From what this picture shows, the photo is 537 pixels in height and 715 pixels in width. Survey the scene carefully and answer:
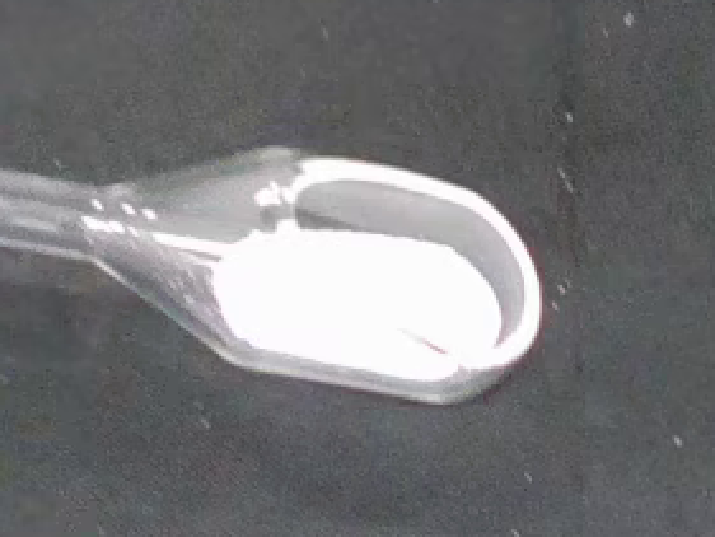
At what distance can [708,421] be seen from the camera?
0.264 m

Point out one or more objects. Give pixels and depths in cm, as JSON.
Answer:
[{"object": "weighing funnel", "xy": [298, 273], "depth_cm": 25.3}]

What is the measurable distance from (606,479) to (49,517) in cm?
8.8

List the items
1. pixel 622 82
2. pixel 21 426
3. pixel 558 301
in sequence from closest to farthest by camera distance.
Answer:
pixel 21 426 < pixel 558 301 < pixel 622 82

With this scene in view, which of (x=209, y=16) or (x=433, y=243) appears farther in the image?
(x=209, y=16)

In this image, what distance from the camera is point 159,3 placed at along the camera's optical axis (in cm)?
29.4

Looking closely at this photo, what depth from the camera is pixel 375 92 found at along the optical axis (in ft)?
0.957

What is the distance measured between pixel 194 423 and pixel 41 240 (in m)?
0.041

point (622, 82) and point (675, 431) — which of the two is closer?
point (675, 431)

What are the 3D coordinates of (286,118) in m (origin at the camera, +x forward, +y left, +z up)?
(0.284, 0.013, 0.028)

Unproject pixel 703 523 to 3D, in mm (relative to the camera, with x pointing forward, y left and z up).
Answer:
(253, -56, -41)

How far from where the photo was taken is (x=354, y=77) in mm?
293

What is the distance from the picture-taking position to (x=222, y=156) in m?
0.276

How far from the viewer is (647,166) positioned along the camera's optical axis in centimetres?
29.3

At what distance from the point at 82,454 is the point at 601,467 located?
0.273 feet

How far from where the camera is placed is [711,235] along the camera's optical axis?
0.287 metres

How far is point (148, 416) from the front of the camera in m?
0.246

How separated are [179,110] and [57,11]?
1.23 inches
